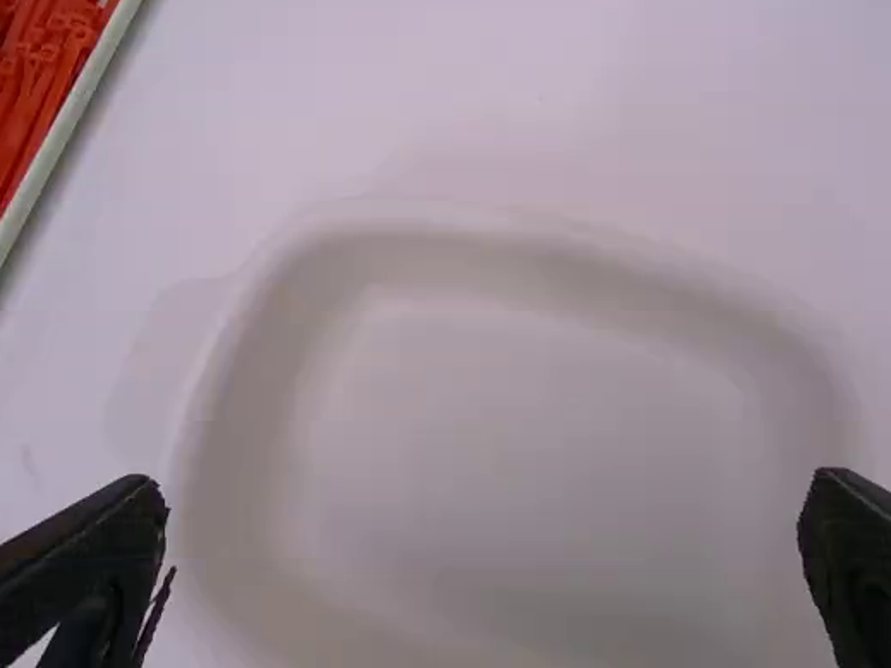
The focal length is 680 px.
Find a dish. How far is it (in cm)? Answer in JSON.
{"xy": [515, 430], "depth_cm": 22.0}
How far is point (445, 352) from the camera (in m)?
0.231
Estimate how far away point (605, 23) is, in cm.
27.5
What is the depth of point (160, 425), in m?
0.194
